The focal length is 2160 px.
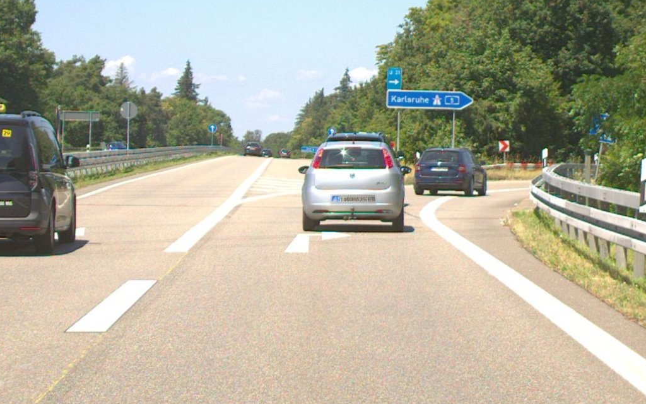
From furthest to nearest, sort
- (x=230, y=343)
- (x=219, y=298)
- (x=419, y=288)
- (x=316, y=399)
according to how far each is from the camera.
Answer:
1. (x=419, y=288)
2. (x=219, y=298)
3. (x=230, y=343)
4. (x=316, y=399)

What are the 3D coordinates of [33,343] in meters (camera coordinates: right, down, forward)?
(-2.13, 1.03, 15.92)

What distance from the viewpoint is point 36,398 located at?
12.6 m

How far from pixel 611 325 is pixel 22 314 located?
4.98 m

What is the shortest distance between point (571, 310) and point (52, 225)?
29.4 feet

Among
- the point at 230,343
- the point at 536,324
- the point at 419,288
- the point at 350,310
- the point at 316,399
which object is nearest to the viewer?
the point at 316,399

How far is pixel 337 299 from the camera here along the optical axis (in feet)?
66.7

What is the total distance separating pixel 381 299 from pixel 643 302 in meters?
2.44

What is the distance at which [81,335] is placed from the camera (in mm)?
16445

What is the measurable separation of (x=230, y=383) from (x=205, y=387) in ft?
0.96

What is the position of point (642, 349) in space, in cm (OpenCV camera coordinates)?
(230, 105, 1556)

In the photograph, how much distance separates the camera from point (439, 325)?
17590mm

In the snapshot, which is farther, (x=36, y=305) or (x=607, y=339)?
(x=36, y=305)

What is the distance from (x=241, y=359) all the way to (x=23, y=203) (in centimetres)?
1121

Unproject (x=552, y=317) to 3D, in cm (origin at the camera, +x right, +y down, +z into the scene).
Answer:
(197, 98, 1857)

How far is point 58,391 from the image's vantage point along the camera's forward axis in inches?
510

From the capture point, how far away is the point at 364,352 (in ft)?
50.3

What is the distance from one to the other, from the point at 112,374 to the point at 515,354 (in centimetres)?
301

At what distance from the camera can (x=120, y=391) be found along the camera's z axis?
1297 cm

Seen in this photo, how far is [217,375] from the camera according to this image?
545 inches

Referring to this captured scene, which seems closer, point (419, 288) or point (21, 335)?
point (21, 335)

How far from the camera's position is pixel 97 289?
21.2 metres

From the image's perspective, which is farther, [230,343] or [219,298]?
[219,298]
